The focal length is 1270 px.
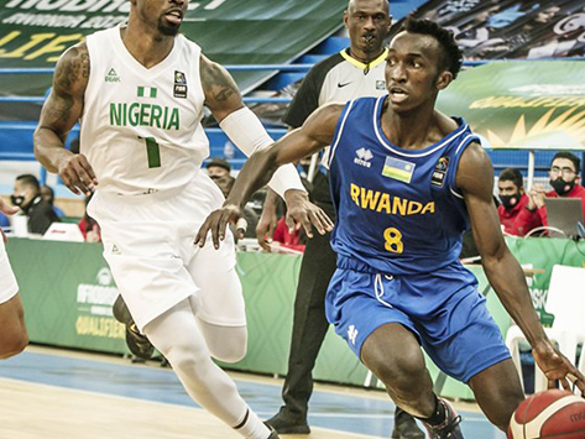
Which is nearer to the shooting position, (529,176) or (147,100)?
(147,100)

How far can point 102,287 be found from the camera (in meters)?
12.5

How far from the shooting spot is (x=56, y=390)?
30.4 feet

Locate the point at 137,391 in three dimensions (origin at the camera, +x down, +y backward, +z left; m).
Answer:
(1.30, -9.57, 1.17)

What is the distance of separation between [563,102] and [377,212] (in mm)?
7150

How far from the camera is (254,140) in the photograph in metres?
5.82

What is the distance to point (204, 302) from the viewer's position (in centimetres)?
572

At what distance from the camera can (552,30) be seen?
16.1 meters

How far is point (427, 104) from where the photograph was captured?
17.1 feet

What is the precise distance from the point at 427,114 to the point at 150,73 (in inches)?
53.4

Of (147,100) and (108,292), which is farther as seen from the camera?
(108,292)

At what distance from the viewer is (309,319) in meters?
7.63

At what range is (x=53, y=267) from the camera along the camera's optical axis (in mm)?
12980

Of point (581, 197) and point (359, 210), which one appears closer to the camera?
point (359, 210)

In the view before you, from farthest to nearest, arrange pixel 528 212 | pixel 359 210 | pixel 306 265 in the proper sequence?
pixel 528 212
pixel 306 265
pixel 359 210

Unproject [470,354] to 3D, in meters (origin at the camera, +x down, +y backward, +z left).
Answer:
(0.53, -5.04, -0.70)

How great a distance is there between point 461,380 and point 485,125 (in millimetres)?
7274

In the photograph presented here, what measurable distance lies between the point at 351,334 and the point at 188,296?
788mm

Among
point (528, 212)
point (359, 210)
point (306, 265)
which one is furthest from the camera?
point (528, 212)

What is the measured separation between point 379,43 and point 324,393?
147 inches

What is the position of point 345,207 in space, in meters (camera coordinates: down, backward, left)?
(-0.05, -5.38, -0.22)

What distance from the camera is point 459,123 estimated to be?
531 cm

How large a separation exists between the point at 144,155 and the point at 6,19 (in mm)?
16628
